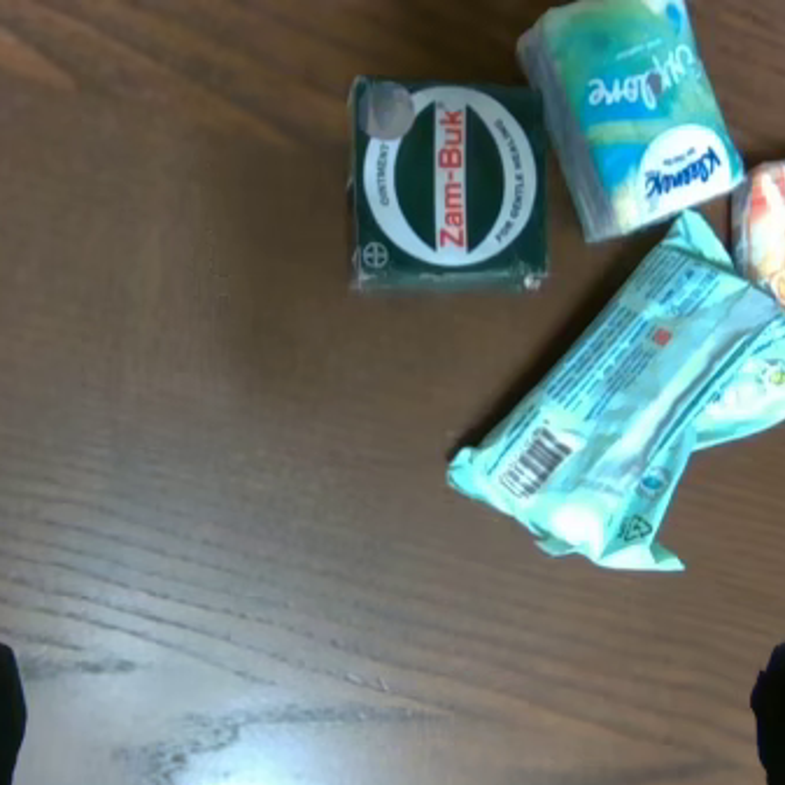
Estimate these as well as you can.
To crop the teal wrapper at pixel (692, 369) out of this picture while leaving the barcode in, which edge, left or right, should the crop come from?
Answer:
Right.
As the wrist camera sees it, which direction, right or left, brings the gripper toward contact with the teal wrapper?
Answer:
Right.
